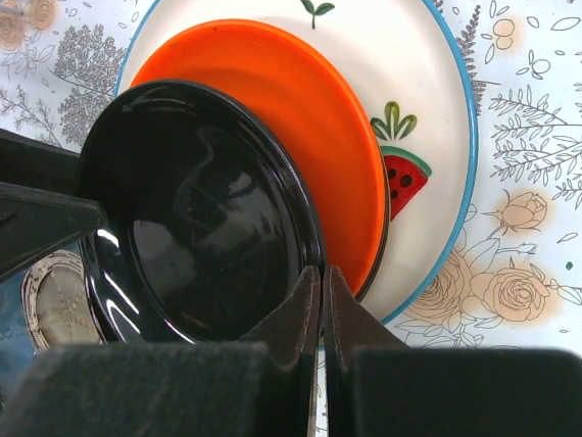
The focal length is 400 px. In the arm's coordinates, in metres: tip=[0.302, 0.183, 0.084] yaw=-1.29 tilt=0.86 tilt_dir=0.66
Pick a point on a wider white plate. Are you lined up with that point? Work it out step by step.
Wider white plate: pixel (382, 33)
Spot straight below the gripper: (377, 249)
Offset right in the image ≈ 0.008 m
Offset up in the image ≈ 0.102 m
Image right, in the arm's axes = (cos(yaw), sin(yaw)) = (cos(-1.29), sin(-1.29)) = (0.277, -0.961)
Image up, in the arm's axes = (-sin(yaw), cos(yaw)) = (0.961, 0.277)
Move = offset right × image right + offset up × image up = 0.008 × (0.277, -0.961) + 0.102 × (0.961, 0.277) = (0.100, 0.021) m
New position = tip + move = (0.302, 0.183) + (0.100, 0.021) = (0.402, 0.204) m
Length of the move = √(0.100² + 0.021²) = 0.102 m
Lined up (within 0.02 m)? 0.102 ≥ 0.02, so no
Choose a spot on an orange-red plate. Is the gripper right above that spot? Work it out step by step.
Orange-red plate: pixel (250, 60)
Spot straight below the gripper: (377, 249)
Offset right in the image ≈ -0.043 m
Offset up in the image ≈ 0.087 m
Image right, in the arm's axes = (cos(yaw), sin(yaw)) = (cos(-1.29), sin(-1.29)) = (0.277, -0.961)
Image up, in the arm's axes = (-sin(yaw), cos(yaw)) = (0.961, 0.277)
Move = offset right × image right + offset up × image up = -0.043 × (0.277, -0.961) + 0.087 × (0.961, 0.277) = (0.072, 0.065) m
New position = tip + move = (0.302, 0.183) + (0.072, 0.065) = (0.374, 0.248) m
Length of the move = √(0.072² + 0.065²) = 0.097 m
Lined up (within 0.02 m)? 0.097 ≥ 0.02, so no
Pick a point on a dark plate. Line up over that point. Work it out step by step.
Dark plate: pixel (211, 237)
Spot straight below the gripper: (377, 249)
Offset right in the image ≈ -0.059 m
Offset up in the image ≈ 0.010 m
Image right, in the arm's axes = (cos(yaw), sin(yaw)) = (cos(-1.29), sin(-1.29)) = (0.277, -0.961)
Image up, in the arm's axes = (-sin(yaw), cos(yaw)) = (0.961, 0.277)
Move = offset right × image right + offset up × image up = -0.059 × (0.277, -0.961) + 0.010 × (0.961, 0.277) = (-0.007, 0.059) m
New position = tip + move = (0.302, 0.183) + (-0.007, 0.059) = (0.295, 0.242) m
Length of the move = √((-0.007)² + 0.059²) = 0.059 m
Lined up before the move (within 0.02 m)? 0.059 ≥ 0.02, so no
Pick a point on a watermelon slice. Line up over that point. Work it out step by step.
Watermelon slice: pixel (406, 171)
Spot straight below the gripper: (377, 249)
Offset right in the image ≈ 0.020 m
Offset up in the image ≈ 0.040 m
Image right, in the arm's axes = (cos(yaw), sin(yaw)) = (cos(-1.29), sin(-1.29)) = (0.277, -0.961)
Image up, in the arm's axes = (-sin(yaw), cos(yaw)) = (0.961, 0.277)
Move = offset right × image right + offset up × image up = 0.020 × (0.277, -0.961) + 0.040 × (0.961, 0.277) = (0.044, -0.008) m
New position = tip + move = (0.302, 0.183) + (0.044, -0.008) = (0.346, 0.175) m
Length of the move = √(0.044² + (-0.008)²) = 0.045 m
Lined up before the move (within 0.02 m)? 0.045 ≥ 0.02, so no
